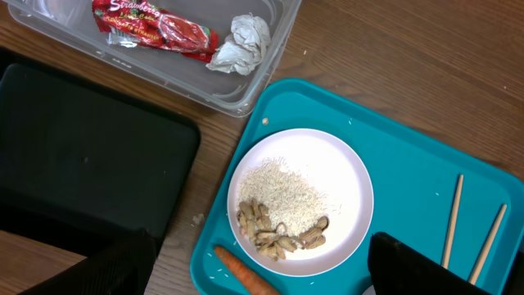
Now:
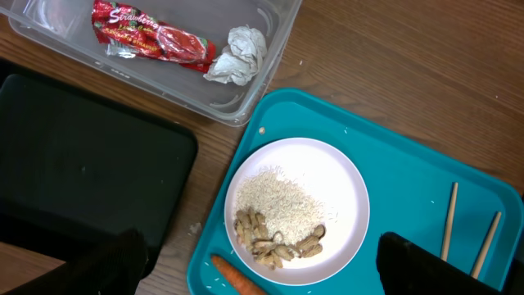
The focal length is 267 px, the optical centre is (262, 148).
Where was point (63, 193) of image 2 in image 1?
[66, 184]
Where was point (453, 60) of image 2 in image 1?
[461, 49]
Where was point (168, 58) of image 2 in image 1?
[170, 47]
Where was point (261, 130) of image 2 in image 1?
[264, 121]
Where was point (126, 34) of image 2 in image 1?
[127, 23]
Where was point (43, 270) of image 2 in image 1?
[48, 259]
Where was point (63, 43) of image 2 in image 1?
[64, 32]
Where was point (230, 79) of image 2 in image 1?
[233, 69]
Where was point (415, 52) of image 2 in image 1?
[422, 41]
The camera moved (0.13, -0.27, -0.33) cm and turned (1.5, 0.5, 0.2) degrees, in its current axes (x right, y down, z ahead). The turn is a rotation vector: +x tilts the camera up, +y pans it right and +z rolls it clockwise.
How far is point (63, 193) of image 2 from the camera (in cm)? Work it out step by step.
Match in image 1: (66, 184)
Lens distortion: small
Without the rotation = (66, 184) rotated by (-1.5, -0.5, -0.2) degrees = (62, 192)
Shift in x = 62 - 63 = -1 px, too small to triangulate
Estimated depth ≈ 32.7 cm
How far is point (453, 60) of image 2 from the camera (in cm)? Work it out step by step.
Match in image 1: (461, 49)
Lens distortion: small
Without the rotation = (461, 49) rotated by (-1.5, -0.5, -0.2) degrees = (455, 57)
Shift in y = 57 - 60 = -3 px, too small to triangulate
Estimated depth ≈ 38.6 cm
